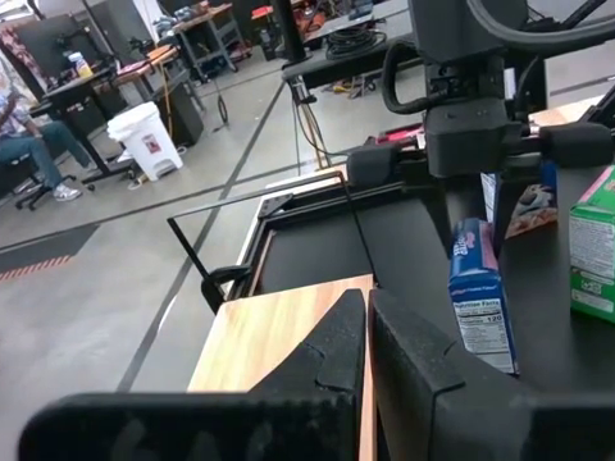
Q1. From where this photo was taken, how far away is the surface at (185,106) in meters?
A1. 4.32

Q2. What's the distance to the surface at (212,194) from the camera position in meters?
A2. 3.20

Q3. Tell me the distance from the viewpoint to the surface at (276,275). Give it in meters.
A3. 0.61

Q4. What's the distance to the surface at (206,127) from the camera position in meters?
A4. 4.74

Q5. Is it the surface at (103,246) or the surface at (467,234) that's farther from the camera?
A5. surface at (103,246)

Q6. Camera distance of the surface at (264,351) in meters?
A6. 0.43

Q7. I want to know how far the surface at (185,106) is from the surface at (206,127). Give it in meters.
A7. 0.45

